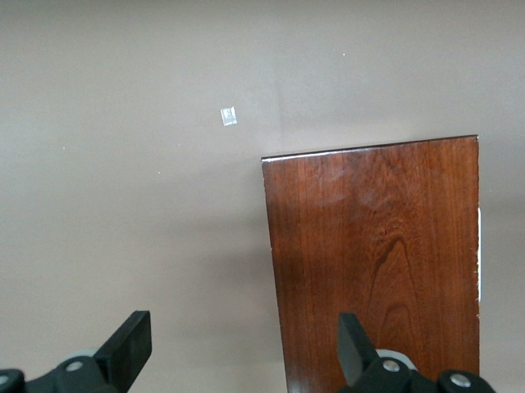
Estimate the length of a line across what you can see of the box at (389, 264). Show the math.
Actual size ≈ 25.5 cm
Endpoints: (274, 277), (479, 255)
Size in the image = √((479 − 274)² + (277 − 255)²) = 206 px
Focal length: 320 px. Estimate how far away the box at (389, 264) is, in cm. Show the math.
Distance = focal length × actual size ÷ size in the image = 320 × 25.5 ÷ 206 = 39.6 cm
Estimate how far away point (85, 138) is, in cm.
58.4
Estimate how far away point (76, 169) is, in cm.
59.3
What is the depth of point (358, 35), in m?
0.55
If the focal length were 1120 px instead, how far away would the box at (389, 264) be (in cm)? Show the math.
Distance = focal length × actual size ÷ size in the image = 1120 × 25.5 ÷ 206 = 138.6 cm
